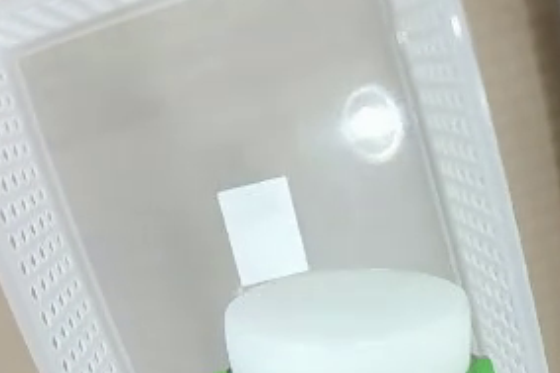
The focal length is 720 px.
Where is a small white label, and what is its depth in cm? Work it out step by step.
Pixel: (265, 225)
Endpoints: (229, 239), (296, 223)
Size in pixels = sqrt((296 - 229)^2 + (239 - 223)^2) = 69 px
True size ≈ 3.4 cm
Depth = focal length * true size / size in pixels = 720 * 3.4 / 69 = 35.5 cm
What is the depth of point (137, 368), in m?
0.362
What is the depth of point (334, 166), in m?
0.353
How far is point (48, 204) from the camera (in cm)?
33.3
